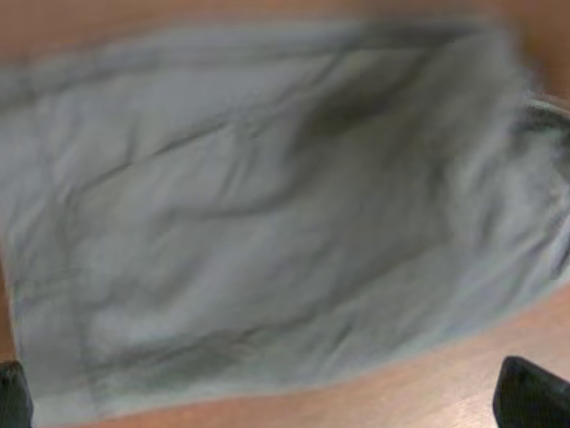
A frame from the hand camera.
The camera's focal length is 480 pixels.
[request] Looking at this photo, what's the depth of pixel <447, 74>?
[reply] Approximately 18.9 inches.
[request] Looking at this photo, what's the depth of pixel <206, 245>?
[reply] Approximately 13.2 inches.
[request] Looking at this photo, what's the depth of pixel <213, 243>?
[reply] Approximately 13.3 inches.
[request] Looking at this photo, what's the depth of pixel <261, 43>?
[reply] Approximately 16.0 inches.
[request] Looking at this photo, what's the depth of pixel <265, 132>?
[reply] Approximately 14.7 inches.
